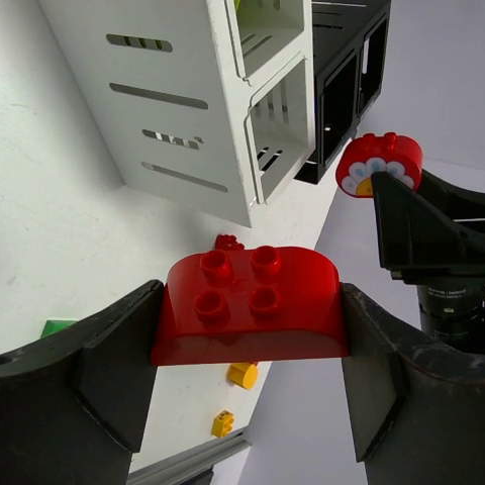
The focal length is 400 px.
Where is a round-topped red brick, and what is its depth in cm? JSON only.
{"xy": [248, 303], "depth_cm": 11.7}
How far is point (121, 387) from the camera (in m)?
0.101
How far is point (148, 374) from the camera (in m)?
0.123
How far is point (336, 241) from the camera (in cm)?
92.7
